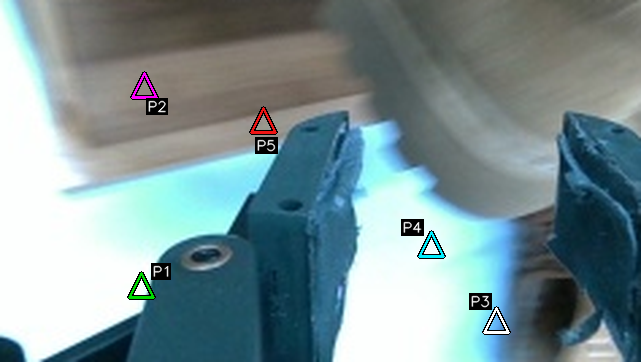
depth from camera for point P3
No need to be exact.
The depth is 38 cm.
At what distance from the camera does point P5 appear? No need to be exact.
That's 39 cm.
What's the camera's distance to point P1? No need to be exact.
About 35 cm.
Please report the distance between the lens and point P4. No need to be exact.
Maybe 39 cm.
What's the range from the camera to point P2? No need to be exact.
Approximately 38 cm.
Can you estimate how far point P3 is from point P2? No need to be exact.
Estimated: 27 cm.
